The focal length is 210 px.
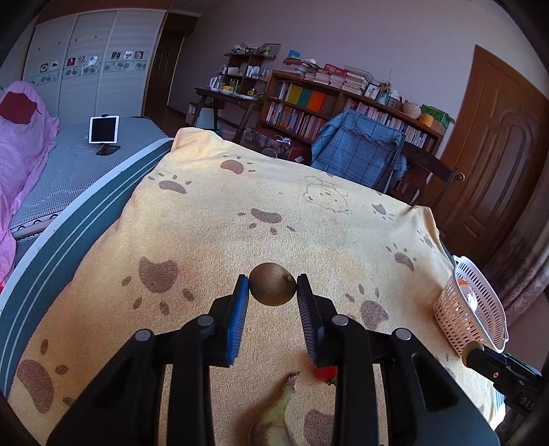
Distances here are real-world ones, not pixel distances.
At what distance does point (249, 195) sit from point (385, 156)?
113.5 cm

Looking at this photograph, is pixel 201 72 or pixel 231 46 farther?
pixel 201 72

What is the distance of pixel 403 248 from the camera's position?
0.329 m

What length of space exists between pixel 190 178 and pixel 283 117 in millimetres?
1797

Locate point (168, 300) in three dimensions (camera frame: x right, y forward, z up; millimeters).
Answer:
(-88, 156, -63)

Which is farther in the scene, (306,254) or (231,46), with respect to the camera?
(231,46)

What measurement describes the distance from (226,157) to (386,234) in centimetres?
32.8

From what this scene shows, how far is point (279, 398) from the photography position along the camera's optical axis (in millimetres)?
115

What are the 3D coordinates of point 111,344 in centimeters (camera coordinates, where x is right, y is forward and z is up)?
(-12.1, 10.5, -8.9)

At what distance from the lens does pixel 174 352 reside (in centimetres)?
6.3

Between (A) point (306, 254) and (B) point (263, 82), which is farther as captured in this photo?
(B) point (263, 82)

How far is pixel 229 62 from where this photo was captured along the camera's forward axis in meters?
2.166

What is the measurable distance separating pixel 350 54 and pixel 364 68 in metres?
0.206

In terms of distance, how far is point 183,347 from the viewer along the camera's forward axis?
60mm

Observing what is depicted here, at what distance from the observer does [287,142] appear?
1.533 m

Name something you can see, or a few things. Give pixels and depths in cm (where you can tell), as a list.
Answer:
- banana (275,422)
- blue checked cloth (357,147): 122.0 cm

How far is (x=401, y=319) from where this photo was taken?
21.0 centimetres

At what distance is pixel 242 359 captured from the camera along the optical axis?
13.9 cm
